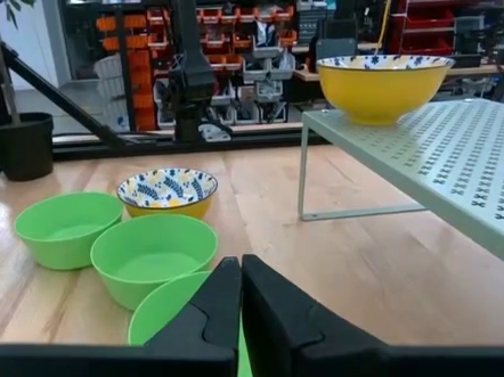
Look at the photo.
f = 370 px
Between the patterned bowl seen at (167, 189) and the plain green mini bowl seen at (59, 226), the distance is 0.14 meters.
The plain green mini bowl seen at (59, 226) has a width of 0.10 meters.
The z-distance from the camera to the plain green mini bowl seen at (59, 226) is 0.46 meters.
The patterned bowl seen at (167, 189) sits 0.50 meters from the camera.
